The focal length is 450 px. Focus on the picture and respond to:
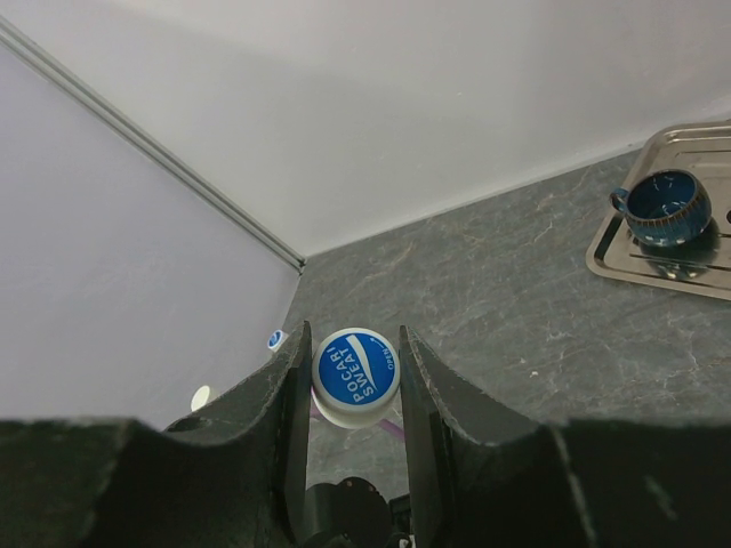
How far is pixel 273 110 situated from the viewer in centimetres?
81.1

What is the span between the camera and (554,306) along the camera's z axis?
0.606 metres

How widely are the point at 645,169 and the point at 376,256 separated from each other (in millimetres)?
504

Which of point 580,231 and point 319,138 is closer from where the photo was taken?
point 580,231

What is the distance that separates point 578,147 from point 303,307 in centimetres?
64.0

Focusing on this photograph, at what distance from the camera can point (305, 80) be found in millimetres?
743

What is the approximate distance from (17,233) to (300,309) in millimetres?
544

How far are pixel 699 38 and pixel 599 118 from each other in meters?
0.145

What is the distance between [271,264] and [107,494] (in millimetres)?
1134

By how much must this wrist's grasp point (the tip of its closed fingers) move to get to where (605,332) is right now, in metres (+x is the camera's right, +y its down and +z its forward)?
(0.297, 0.050, 0.390)

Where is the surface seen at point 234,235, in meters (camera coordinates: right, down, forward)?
(-0.311, -0.094, 1.077)

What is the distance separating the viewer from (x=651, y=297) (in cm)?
52.7

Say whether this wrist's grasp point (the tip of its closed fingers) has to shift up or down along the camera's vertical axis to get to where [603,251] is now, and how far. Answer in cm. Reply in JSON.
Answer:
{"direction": "up", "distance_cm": 5.2}

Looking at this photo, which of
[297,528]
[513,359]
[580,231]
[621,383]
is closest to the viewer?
[297,528]

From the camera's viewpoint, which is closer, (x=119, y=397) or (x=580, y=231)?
(x=580, y=231)

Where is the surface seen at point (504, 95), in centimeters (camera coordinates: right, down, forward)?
(21.5, -27.5, 67.9)

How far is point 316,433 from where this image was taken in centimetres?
76.9

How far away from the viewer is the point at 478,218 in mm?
805

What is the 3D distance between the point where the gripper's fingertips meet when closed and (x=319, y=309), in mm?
834

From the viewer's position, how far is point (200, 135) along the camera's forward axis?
2.976 ft

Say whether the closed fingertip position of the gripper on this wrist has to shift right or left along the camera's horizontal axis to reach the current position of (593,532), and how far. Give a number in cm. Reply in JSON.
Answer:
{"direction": "right", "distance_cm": 1.7}

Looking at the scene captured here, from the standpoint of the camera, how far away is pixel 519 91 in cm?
66.8

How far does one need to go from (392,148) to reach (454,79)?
0.177 m

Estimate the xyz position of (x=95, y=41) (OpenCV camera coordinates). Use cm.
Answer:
(-47.2, -41.1, 77.8)

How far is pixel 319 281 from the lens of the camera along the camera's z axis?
3.425 feet

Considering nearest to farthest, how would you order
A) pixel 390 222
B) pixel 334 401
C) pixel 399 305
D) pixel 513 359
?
pixel 334 401, pixel 513 359, pixel 399 305, pixel 390 222

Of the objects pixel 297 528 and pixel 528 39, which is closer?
pixel 297 528
